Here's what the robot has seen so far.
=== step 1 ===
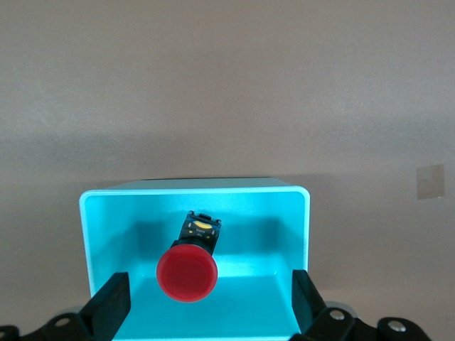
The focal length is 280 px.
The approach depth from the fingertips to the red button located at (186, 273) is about 0.5 centimetres.
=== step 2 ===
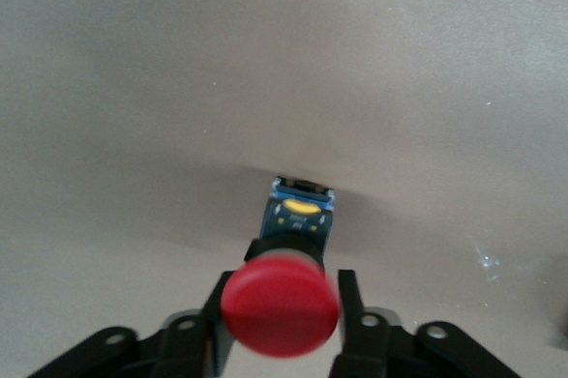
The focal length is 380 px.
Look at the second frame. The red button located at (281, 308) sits 4.3 centimetres from the gripper's fingertips.
